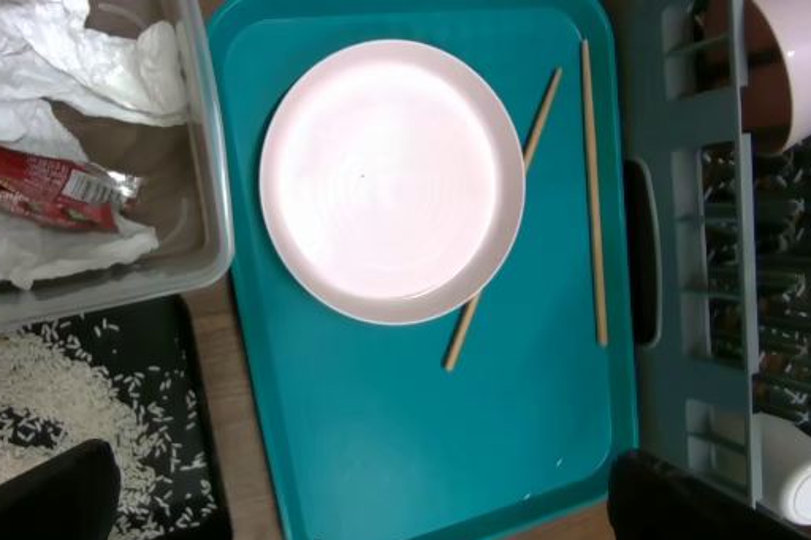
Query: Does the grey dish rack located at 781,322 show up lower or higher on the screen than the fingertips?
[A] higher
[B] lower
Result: [A] higher
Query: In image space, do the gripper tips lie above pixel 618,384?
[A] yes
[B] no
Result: [B] no
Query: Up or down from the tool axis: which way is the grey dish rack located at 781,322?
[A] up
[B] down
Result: [B] down
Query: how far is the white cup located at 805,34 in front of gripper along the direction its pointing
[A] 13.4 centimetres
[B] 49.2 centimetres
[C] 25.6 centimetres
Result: [C] 25.6 centimetres
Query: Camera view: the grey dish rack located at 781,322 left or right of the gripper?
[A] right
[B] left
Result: [A] right
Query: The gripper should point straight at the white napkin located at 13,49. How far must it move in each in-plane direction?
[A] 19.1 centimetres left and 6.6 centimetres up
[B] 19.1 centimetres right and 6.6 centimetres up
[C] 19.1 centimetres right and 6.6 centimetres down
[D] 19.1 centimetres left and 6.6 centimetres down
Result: [A] 19.1 centimetres left and 6.6 centimetres up
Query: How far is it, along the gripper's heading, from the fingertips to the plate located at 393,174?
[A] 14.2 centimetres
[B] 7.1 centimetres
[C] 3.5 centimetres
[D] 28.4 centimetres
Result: [D] 28.4 centimetres
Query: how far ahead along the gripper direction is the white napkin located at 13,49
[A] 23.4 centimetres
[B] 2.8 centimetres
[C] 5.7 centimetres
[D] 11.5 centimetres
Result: [A] 23.4 centimetres
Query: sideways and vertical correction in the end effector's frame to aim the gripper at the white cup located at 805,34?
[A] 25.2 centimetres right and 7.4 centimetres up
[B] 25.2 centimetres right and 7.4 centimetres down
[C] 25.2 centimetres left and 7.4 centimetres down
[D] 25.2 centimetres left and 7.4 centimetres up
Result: [A] 25.2 centimetres right and 7.4 centimetres up
